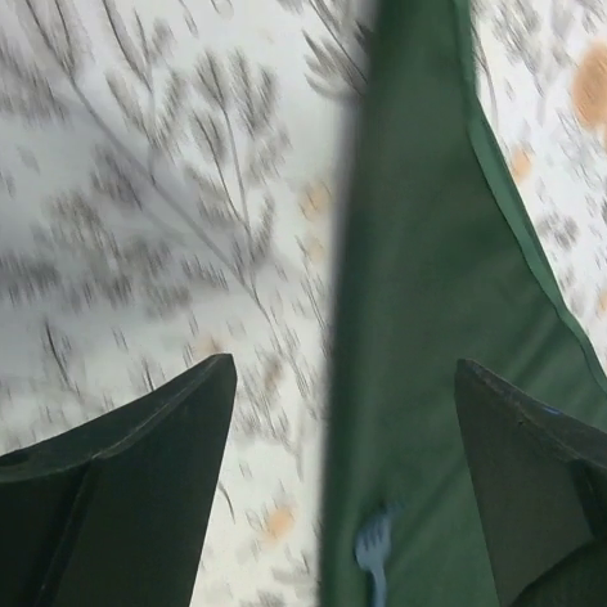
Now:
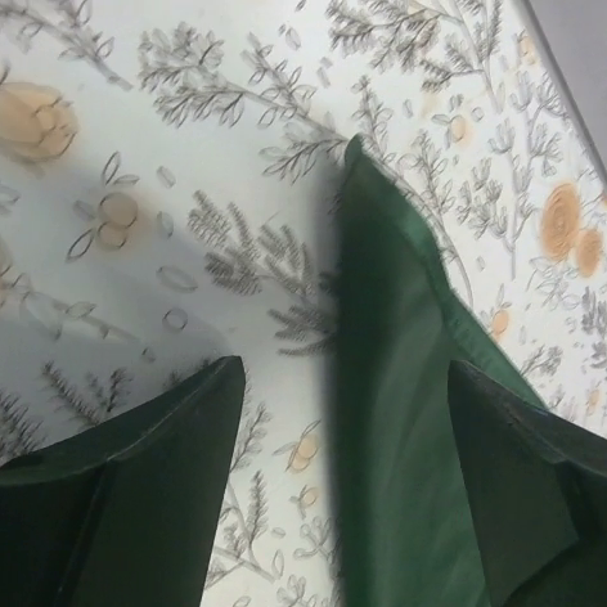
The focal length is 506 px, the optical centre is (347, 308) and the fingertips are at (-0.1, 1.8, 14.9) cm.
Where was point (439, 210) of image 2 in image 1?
[476, 13]
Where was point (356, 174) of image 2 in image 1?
out of view
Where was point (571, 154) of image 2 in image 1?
out of view
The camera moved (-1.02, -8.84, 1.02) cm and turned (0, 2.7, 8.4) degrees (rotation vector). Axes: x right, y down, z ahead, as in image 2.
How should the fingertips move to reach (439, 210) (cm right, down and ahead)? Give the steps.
In image 1: (476, 13)
Lens distortion: small
Corrected for the turn = (476, 13) rotated by (0, -2.7, -8.4) degrees = (407, 2)
Disparity in y = 2 - 210 = -208 px
Pixels from centre = 2 - 308 = -306 px
Depth = (focal length * move down - pixels from centre * move ahead) / disparity = (506 * (-8.84) - (-306) * 1.02) / (-208) = (-4473.04 - (-312.12)) / (-208) = -4160.92 / (-208) = 20.0 cm
Right of the camera = (x - centre x) * depth / focal length = (439 - 347) * 20.0 / 506 = 3.6 cm
Down from the camera = (y - centre y) * depth / focal length = (210 - 308) * 20.0 / 506 = -3.9 cm
From the fingertips = (right, down, depth) - fingertips = (3.6, -3.9, 20.0) - (-0.1, 1.8, 14.9) = (3.7, -5.7, 5.1) cm
Would closing now pinch that exact spot? no
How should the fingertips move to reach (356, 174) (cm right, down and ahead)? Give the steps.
In image 1: out of view, so can't triangulate
Estimated depth: about 16.0 cm
Right of the camera = (x - centre x) * depth / focal length = (356 - 347) * 16.0 / 506 = 0.3 cm
Down from the camera = (y - centre y) * depth / focal length = (174 - 308) * 16.0 / 506 = -4.2 cm
From the fingertips = (right, down, depth) - fingertips = (0.3, -4.2, 16.0) - (-0.1, 1.8, 14.9) = (0.4, -6.0, 1.1) cm
Would closing now pinch that exact spot? no
